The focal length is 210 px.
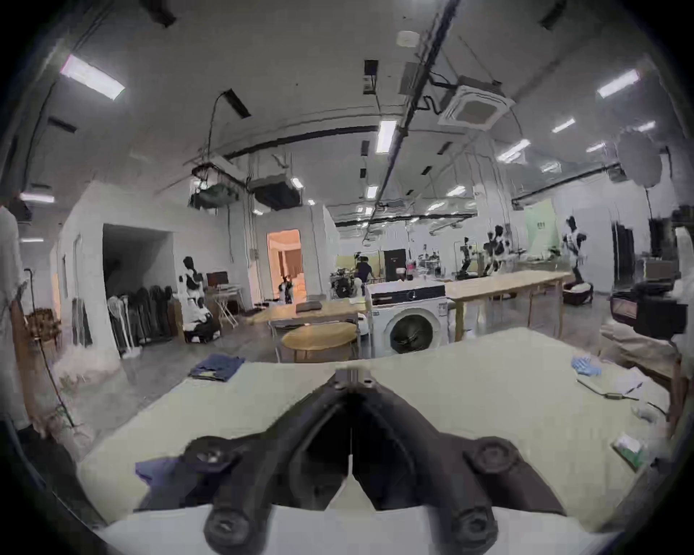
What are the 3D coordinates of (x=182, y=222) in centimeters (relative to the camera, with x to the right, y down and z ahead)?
(-410.2, -140.1, 393.9)

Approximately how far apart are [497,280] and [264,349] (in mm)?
3096

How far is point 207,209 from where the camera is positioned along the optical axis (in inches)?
204.63

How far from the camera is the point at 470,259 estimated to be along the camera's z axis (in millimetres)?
5916

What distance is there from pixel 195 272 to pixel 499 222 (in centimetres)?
804.4

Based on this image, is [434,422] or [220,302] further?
[220,302]

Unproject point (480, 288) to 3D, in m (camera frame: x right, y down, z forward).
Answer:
(1.180, 0.088, 1.574)

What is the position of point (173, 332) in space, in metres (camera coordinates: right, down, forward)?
(-3.789, 1.195, 3.330)

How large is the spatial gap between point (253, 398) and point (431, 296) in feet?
4.28

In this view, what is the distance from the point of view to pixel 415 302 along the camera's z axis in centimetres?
144.0

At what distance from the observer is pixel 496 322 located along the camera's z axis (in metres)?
2.48

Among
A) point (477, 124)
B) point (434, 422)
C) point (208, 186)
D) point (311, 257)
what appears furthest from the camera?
point (311, 257)

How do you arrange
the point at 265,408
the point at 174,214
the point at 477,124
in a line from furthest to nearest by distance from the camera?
the point at 174,214 > the point at 477,124 > the point at 265,408

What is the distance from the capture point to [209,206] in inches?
201.40

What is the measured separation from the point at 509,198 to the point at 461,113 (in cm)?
453.0

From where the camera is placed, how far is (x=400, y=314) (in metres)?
1.45

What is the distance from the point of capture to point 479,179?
539.7 centimetres

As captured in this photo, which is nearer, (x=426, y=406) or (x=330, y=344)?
(x=426, y=406)

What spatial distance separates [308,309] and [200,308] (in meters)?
2.77

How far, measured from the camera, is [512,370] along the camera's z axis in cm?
61.6

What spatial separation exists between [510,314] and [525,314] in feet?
0.89

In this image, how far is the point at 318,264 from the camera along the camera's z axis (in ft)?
21.03

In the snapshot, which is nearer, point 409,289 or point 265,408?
point 265,408
